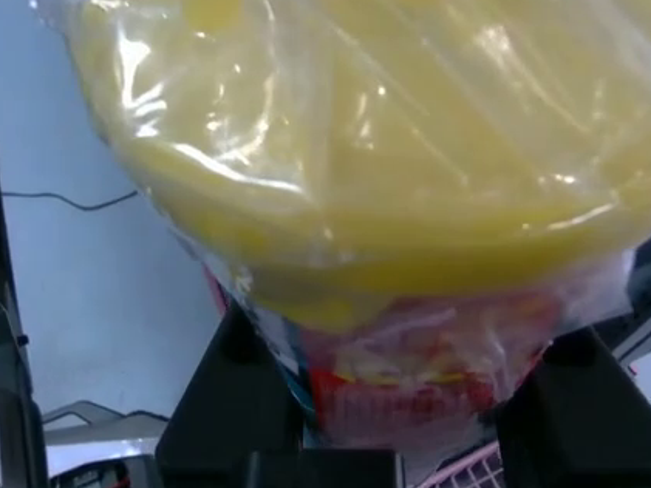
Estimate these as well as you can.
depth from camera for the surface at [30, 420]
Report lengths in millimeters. Seen from the camera, the surface at [30, 420] lies at a depth of 449 millimetres.
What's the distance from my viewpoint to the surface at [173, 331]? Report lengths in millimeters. Measured from the camera, the surface at [173, 331] is 1197 millimetres away.
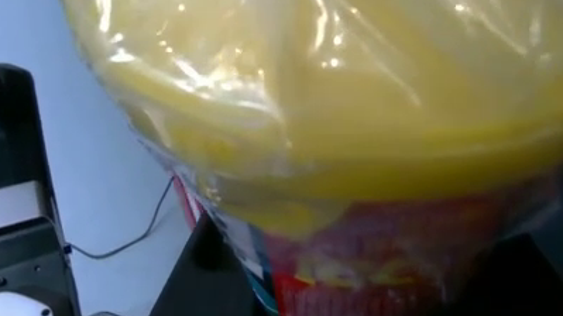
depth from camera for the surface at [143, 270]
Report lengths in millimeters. Seen from the camera, the surface at [143, 270] lies at a depth of 1166 millimetres.
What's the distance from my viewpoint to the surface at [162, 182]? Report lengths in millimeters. Measured from the camera, the surface at [162, 182] is 1296 millimetres away.
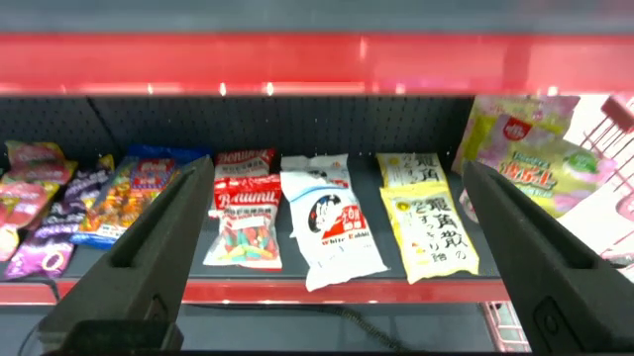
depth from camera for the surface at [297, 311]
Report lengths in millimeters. Seen from the camera, the surface at [297, 311] lies at a depth of 786 millimetres.
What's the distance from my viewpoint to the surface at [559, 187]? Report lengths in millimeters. Measured from the camera, the surface at [559, 187] is 452 millimetres away.
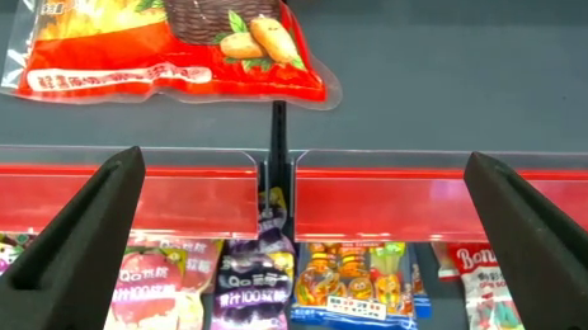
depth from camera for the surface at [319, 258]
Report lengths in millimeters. Seen from the camera, the surface at [319, 258] lies at a depth of 521 millimetres.
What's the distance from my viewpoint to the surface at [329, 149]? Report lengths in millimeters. Measured from the camera, the surface at [329, 149] is 191 millimetres away.
